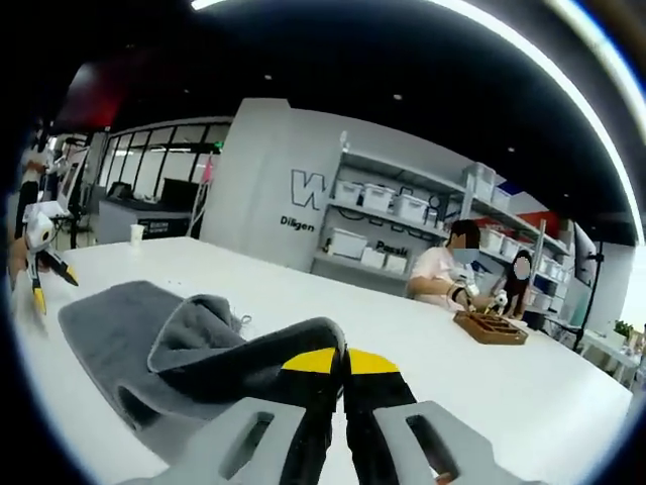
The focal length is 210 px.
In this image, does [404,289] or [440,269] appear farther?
[404,289]

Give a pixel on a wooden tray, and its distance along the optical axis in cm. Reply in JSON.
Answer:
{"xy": [490, 327], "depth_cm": 68.0}

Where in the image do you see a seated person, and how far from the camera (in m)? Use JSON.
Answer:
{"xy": [444, 273], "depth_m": 1.215}

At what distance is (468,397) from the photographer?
31.8 cm

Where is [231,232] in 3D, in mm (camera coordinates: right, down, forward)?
(-1375, -245, 2591)

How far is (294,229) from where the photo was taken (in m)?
2.74

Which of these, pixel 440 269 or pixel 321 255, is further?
pixel 321 255

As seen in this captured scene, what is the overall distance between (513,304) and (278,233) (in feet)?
9.05

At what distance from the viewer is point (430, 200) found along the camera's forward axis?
2.66 metres

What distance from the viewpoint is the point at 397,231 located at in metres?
2.71

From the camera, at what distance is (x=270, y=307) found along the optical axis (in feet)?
1.92

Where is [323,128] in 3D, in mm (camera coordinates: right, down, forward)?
(-160, -1694, 2598)

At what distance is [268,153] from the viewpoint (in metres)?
2.58

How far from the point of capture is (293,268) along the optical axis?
2.78m

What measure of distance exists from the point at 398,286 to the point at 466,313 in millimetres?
1860

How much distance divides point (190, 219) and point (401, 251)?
2.91 metres

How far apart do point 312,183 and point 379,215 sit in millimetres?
1096

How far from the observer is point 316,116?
8.434 ft
